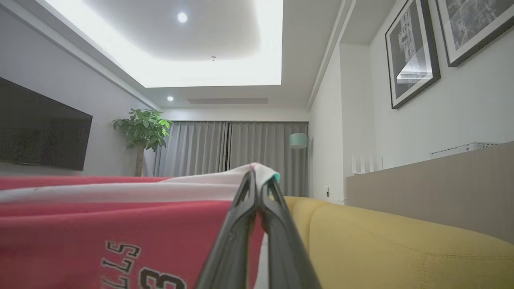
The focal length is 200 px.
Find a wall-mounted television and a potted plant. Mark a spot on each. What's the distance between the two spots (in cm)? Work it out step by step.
Wall-mounted television: pixel (45, 127), depth ≈ 191.4 cm
Potted plant: pixel (143, 127), depth ≈ 308.5 cm
Difference across the image ≈ 41.0 cm
Depth difference = 308.5 - 191.4 = 117.1 cm
Total distance = √(difference across the image² + depth difference²) = √(41.0² + 117.1²) = 124.1 cm
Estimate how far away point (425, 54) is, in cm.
105.2
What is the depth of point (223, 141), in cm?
389.3
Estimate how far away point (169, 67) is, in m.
2.779
